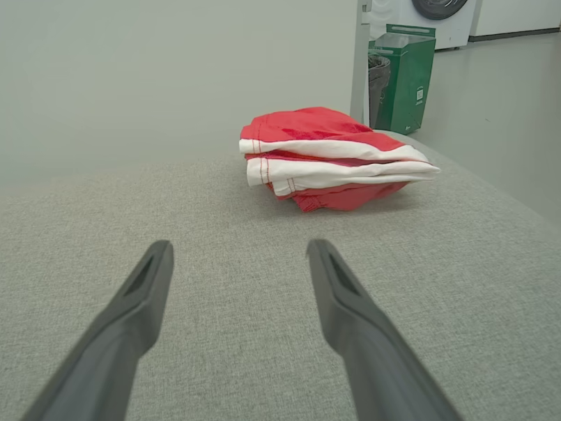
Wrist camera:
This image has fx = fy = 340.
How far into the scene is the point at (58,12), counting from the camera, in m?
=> 0.545 metres.
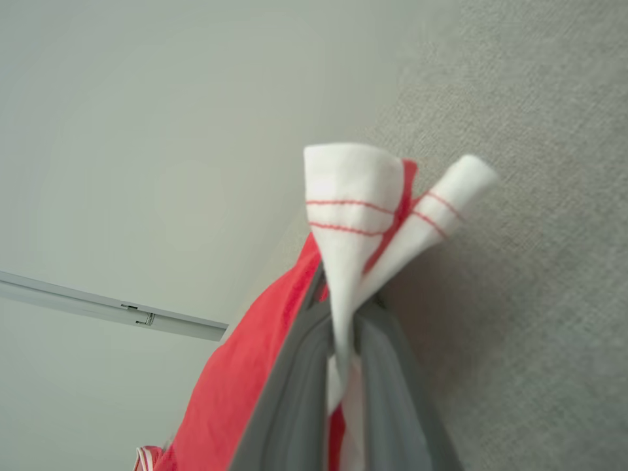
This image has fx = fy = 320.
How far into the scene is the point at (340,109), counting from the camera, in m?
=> 0.571 metres.
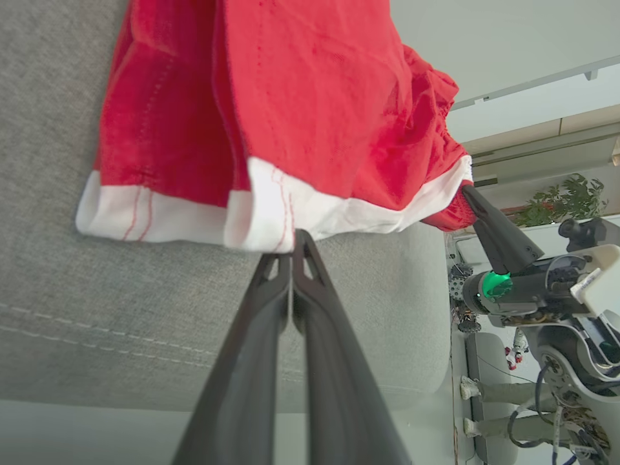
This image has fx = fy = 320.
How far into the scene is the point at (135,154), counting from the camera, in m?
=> 0.088 metres.
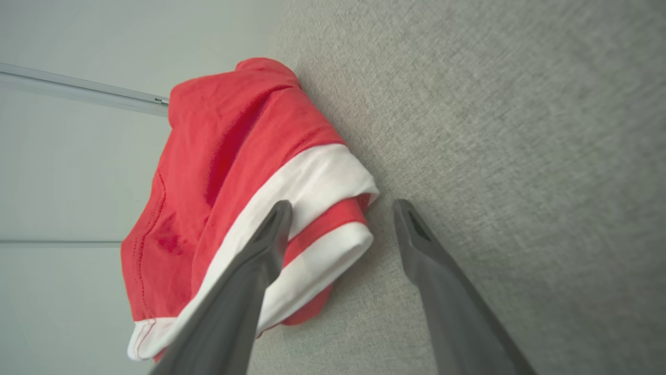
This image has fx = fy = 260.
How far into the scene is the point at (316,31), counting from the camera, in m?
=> 0.167 metres.
